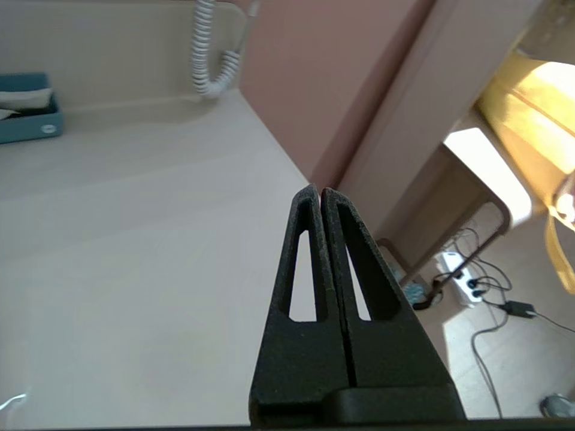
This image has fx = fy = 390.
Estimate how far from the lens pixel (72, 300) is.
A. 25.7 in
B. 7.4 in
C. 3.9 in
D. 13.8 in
D
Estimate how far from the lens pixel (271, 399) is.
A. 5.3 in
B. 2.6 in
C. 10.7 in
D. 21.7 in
B
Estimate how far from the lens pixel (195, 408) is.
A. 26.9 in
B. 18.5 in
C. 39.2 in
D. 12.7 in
D
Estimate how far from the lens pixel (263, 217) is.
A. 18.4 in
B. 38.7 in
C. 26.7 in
A
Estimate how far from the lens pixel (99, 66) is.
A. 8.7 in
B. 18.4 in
B
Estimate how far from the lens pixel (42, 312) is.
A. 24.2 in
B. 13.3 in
B
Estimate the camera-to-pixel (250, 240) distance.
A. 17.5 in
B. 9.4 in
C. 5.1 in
A
